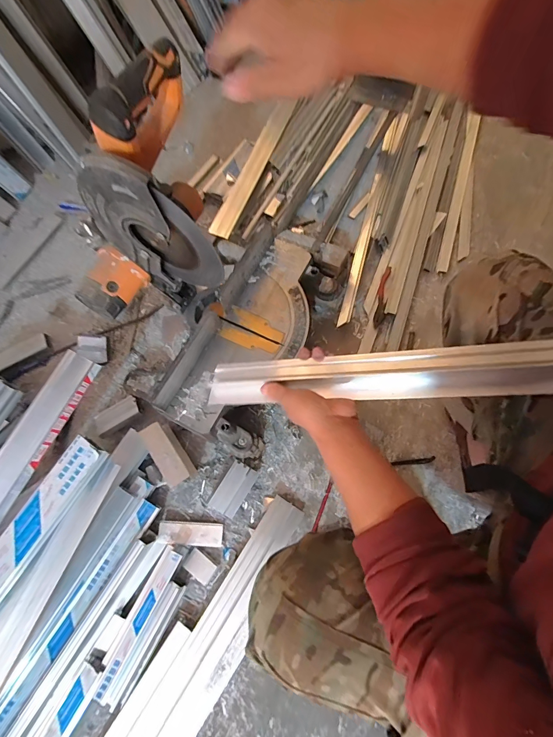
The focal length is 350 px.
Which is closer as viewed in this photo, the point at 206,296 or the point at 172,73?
the point at 172,73

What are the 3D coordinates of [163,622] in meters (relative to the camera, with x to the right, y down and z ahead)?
(-0.221, 0.499, 0.682)

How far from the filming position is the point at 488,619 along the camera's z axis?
271 millimetres

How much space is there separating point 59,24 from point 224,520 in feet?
6.126

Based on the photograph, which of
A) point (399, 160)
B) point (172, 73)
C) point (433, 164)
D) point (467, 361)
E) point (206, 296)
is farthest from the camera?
point (399, 160)

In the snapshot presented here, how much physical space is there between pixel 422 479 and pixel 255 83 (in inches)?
29.22

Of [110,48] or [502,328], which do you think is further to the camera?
[110,48]

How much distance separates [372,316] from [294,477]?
0.441 m

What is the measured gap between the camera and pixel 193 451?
0.812 meters

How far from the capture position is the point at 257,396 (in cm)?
49.3

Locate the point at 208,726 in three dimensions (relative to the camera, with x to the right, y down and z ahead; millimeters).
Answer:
(-126, 657, 638)

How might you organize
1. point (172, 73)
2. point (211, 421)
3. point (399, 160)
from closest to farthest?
point (172, 73), point (211, 421), point (399, 160)

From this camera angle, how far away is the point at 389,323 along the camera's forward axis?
874mm

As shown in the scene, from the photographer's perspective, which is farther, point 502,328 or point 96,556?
point 96,556

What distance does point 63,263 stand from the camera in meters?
1.039

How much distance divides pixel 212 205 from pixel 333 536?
98.2 cm

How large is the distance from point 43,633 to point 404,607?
2.422ft

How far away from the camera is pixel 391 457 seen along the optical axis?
30.62 inches

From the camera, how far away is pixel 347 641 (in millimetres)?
314

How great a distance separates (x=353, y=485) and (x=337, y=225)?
838 millimetres

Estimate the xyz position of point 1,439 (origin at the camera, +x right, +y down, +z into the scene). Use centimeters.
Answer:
(-66.7, 17.3, 84.2)

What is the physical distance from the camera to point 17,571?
572 millimetres

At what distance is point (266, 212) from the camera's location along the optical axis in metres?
1.017
